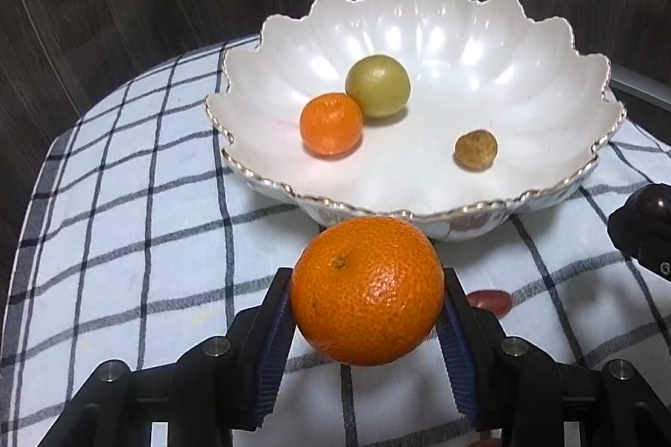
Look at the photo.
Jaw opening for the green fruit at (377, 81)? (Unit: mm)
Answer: 43
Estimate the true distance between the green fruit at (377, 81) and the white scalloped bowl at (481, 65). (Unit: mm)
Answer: 122
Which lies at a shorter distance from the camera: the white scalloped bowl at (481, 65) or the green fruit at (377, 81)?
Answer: green fruit
